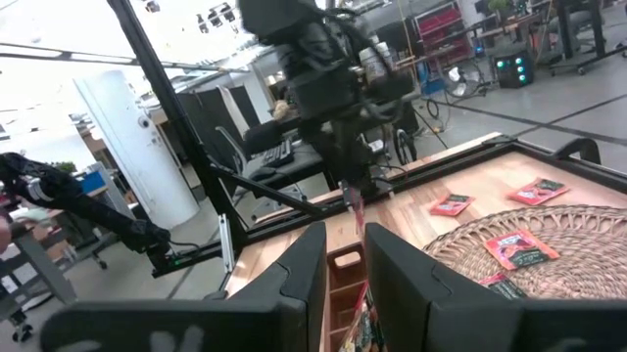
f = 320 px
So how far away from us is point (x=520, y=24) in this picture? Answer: 4481 millimeters.
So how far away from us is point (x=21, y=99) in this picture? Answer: 3741 millimeters.
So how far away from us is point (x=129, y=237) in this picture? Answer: 808 millimeters.
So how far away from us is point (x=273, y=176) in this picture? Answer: 1166 millimeters.
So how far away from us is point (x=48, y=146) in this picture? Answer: 3953 millimeters.
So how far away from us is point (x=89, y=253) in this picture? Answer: 3923 millimeters.
